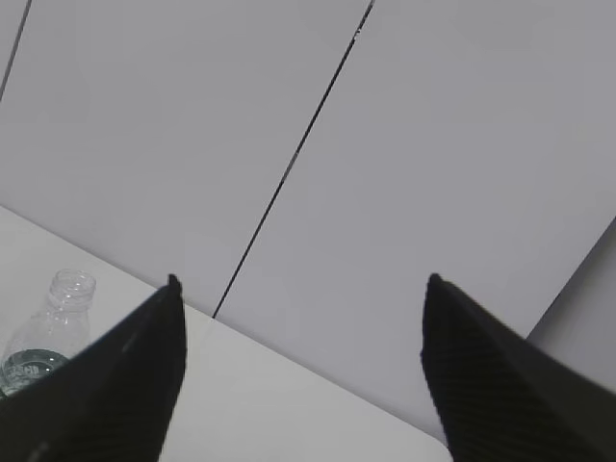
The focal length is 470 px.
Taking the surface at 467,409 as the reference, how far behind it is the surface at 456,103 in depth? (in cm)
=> Roughly 46.1 cm.
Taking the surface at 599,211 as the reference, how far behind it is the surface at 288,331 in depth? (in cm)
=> Roughly 11.0 cm.
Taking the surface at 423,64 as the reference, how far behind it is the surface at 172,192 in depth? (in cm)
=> Roughly 9.8 cm.
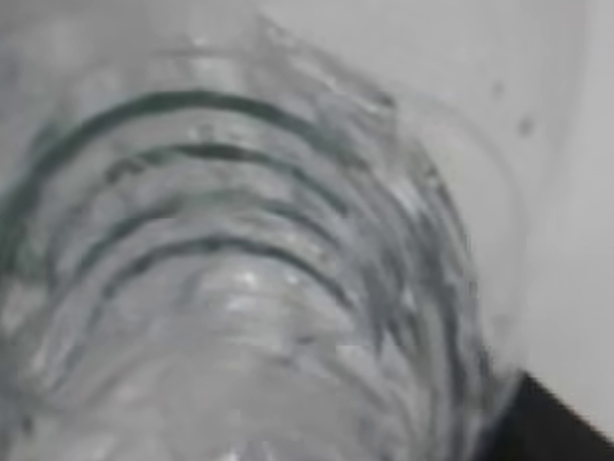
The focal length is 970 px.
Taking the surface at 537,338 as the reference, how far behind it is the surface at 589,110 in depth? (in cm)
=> Roughly 6.5 cm.
